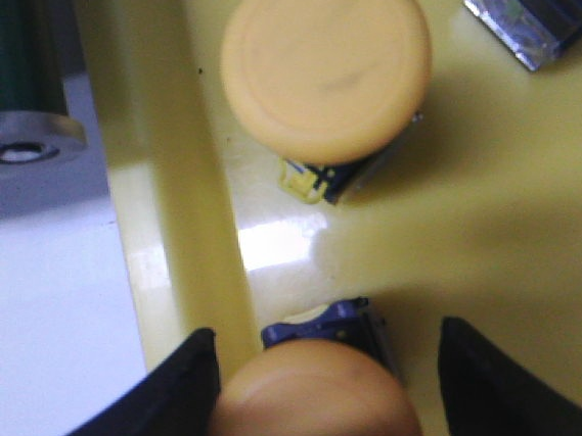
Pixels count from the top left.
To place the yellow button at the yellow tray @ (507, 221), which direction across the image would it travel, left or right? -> Right.
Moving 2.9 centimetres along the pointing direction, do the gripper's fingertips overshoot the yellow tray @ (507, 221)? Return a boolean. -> False
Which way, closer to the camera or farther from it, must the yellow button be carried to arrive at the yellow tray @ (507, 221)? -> Farther.
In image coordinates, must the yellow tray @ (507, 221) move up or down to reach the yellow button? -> Up.
